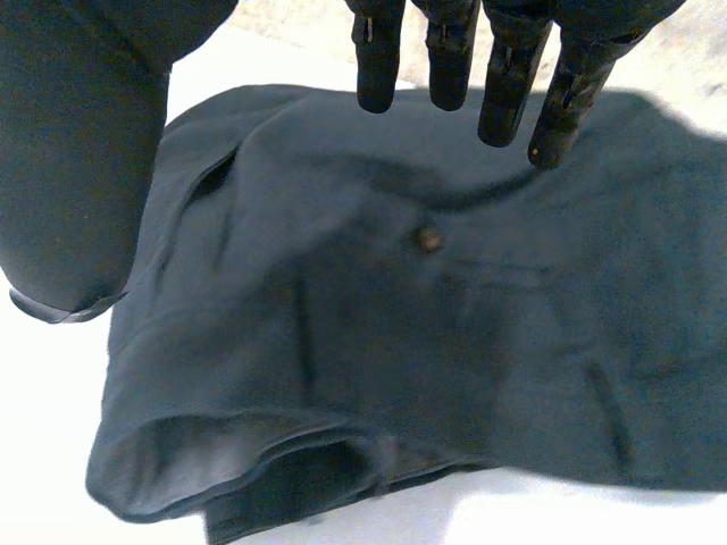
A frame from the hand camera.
z offset the spot at <300, 25> from the spot at <545, 57>: 11.5 centimetres.
the spot at <217, 56> distance from the spot at <300, 25>: 18.0 centimetres.
the spot at <295, 63> distance from viewpoint: 66.1 centimetres.
distance from camera to the spot at <675, 58>: 54.7 centimetres.
depth at the spot at <650, 38>: 54.7 centimetres.
depth to the spot at <217, 56>: 60.9 centimetres.
straight-line distance the spot at <675, 58> to the spot at <650, 38>: 4.0 centimetres.
sensor-to-spot at <220, 40> distance: 68.9 centimetres.
